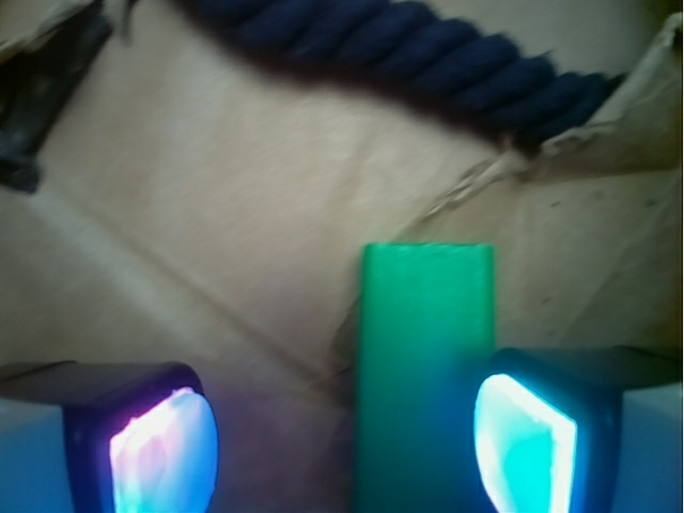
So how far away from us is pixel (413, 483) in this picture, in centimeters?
8.3 centimeters
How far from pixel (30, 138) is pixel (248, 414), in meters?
0.101 meters
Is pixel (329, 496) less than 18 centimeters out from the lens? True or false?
true
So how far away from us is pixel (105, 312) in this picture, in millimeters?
96 millimeters
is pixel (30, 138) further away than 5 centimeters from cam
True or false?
true
